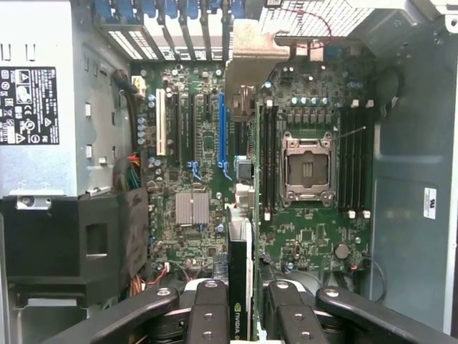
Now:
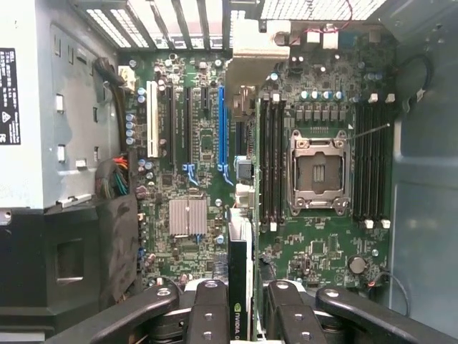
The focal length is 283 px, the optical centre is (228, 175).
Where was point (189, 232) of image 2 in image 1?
[193, 222]
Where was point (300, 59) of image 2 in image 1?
[291, 69]
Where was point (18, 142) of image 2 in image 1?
[57, 143]
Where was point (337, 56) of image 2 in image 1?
[323, 67]
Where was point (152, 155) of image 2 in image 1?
[160, 154]
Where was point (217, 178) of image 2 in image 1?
[217, 174]
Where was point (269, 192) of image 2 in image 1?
[263, 186]
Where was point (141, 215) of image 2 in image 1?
[150, 206]
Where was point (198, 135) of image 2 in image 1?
[201, 136]
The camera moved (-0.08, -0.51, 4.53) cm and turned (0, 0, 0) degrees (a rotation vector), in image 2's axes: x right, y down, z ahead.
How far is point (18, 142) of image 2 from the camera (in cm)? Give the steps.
In image 1: (57, 143)
Lens distortion: small
Without the rotation = (57, 143) rotated by (0, 0, 0) degrees = (57, 143)
Shift in x = 57 − 18 = 39 px
Pixels from centre = 57 − 228 = -171 px
Depth = (focal length × move right − pixels from centre × move ahead) ÷ shift = (283 × (-0.08) − (-171) × 4.53) ÷ 39 = (-22.64 − (-774.63)) ÷ 39 = 751.99 ÷ 39 = 19.3 cm
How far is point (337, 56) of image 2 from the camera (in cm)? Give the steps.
In image 1: (323, 67)
Lens distortion: small
Without the rotation = (323, 67) rotated by (0, 0, 0) degrees = (323, 67)
Shift in x = 323 − 337 = -14 px
Pixels from centre = 323 − 228 = 95 px
Depth = (focal length × move right − pixels from centre × move ahead) ÷ shift = (283 × (-0.08) − 95 × 4.53) ÷ (-14) = (-22.64 − 430.35) ÷ (-14) = -452.99 ÷ (-14) = 32.4 cm
